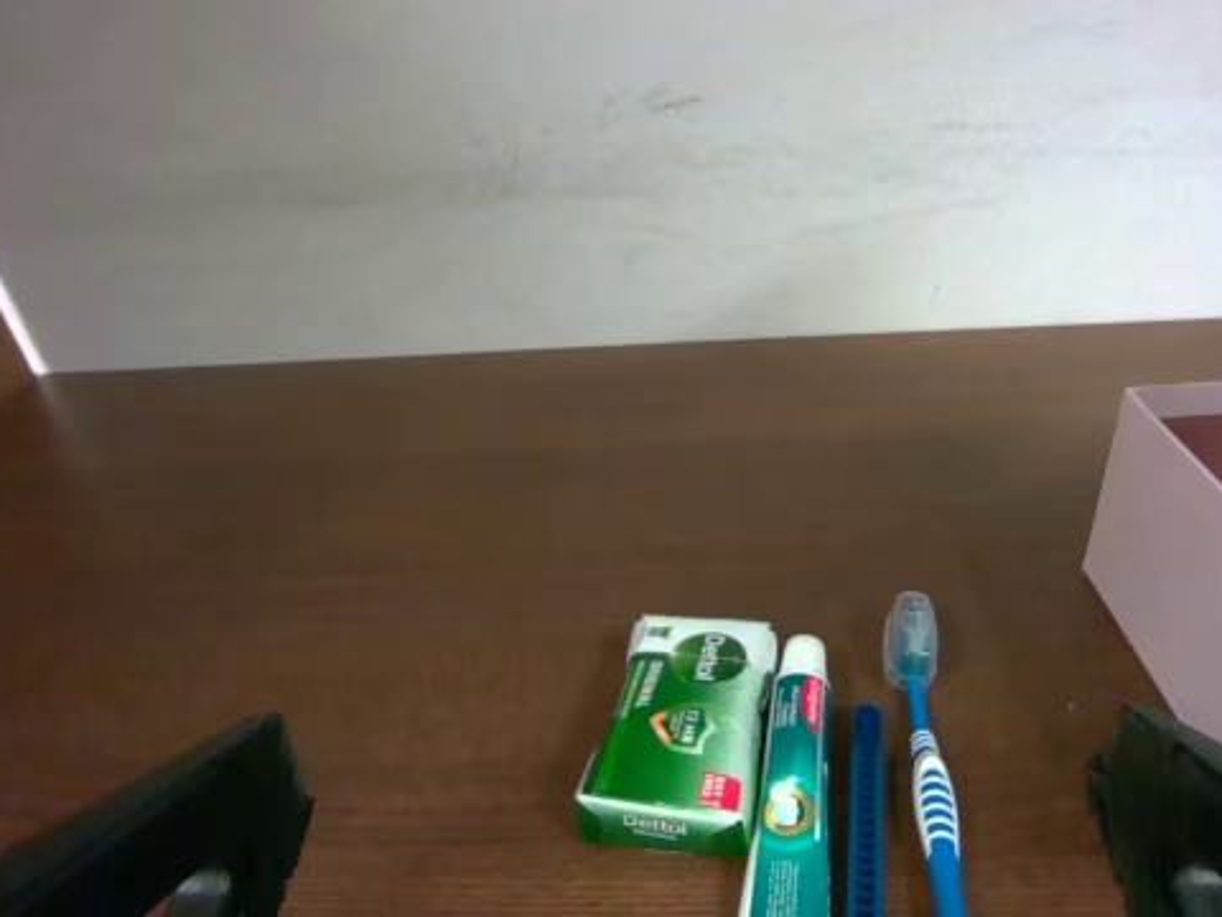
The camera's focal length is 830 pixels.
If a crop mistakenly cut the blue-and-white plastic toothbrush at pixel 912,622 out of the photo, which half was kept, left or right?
left

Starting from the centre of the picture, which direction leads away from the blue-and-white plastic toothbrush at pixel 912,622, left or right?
left

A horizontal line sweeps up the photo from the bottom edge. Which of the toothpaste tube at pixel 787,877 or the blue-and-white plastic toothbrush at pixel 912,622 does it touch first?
the toothpaste tube

